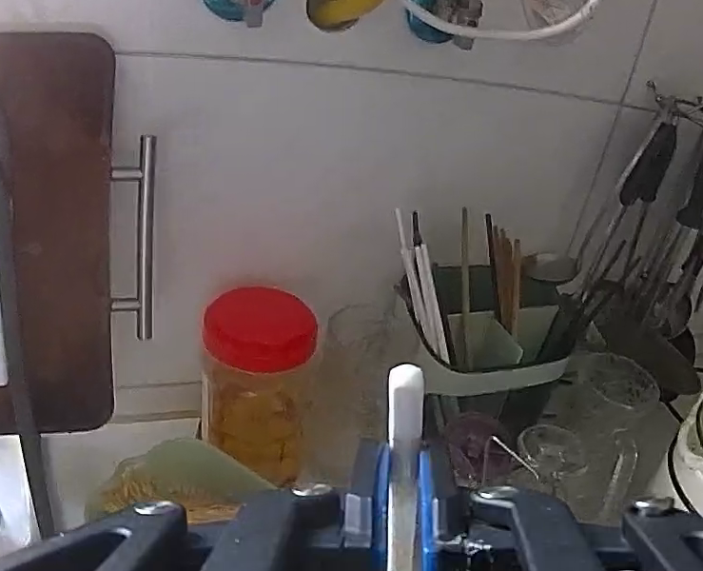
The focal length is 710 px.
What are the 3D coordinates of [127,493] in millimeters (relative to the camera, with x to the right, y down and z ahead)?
(-173, 158, 514)

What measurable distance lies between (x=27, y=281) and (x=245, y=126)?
0.648 ft

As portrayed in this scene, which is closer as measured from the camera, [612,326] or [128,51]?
[128,51]

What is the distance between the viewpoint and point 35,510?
441mm

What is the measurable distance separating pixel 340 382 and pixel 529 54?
32.4 cm

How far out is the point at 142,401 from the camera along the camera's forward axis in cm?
64.3

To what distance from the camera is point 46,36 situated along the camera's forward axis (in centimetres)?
42.1

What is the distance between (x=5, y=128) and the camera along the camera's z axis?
1.367 feet

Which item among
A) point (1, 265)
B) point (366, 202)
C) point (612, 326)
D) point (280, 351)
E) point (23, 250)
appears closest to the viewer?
point (1, 265)

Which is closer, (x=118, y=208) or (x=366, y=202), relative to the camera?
(x=118, y=208)

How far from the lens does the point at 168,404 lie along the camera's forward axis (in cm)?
65.5

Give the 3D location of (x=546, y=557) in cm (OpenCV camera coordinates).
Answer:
(2.4, 3.3, 8.1)

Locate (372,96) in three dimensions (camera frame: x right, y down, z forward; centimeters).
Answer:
(1.5, -14.8, 54.9)

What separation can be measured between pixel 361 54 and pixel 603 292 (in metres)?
0.361

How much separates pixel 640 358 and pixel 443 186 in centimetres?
25.5

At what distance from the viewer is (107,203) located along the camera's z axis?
1.572 ft

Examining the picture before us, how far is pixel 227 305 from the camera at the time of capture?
56.5 centimetres

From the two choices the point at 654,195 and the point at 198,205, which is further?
the point at 654,195

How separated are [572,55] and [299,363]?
1.160 ft

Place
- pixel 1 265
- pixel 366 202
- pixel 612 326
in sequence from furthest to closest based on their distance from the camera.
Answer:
pixel 612 326
pixel 366 202
pixel 1 265

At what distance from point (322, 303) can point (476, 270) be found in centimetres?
15.3

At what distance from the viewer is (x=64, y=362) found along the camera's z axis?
49.8 cm

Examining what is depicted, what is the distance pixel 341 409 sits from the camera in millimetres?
624
